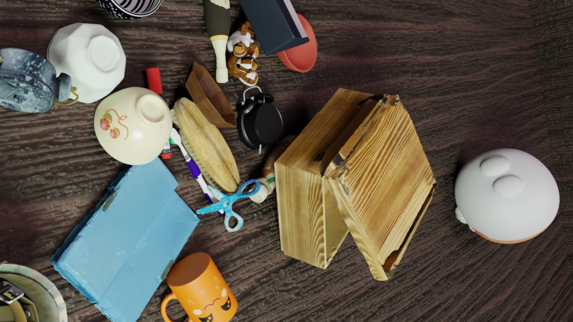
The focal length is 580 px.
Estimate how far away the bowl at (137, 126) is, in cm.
84.4
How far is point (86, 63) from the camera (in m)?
0.792
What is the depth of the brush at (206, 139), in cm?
97.3
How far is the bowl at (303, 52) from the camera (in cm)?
118.5
